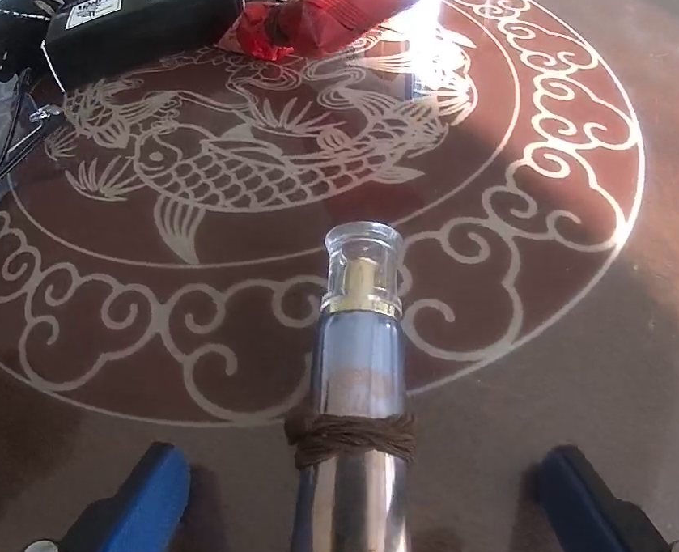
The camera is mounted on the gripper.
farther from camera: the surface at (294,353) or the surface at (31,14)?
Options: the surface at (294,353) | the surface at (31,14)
the surface at (31,14)
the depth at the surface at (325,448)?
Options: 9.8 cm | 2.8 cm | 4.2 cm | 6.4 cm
9.8 cm
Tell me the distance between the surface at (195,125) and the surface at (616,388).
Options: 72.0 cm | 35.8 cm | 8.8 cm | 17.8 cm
17.8 cm
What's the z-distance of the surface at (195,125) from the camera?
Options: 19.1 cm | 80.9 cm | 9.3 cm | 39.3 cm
19.1 cm
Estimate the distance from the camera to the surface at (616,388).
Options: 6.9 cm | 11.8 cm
11.8 cm
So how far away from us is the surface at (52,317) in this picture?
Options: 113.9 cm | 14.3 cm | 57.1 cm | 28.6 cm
14.3 cm
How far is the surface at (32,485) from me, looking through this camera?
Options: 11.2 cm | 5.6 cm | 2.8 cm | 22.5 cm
11.2 cm
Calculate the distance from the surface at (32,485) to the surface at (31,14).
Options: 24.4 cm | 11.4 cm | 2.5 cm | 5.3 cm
24.4 cm
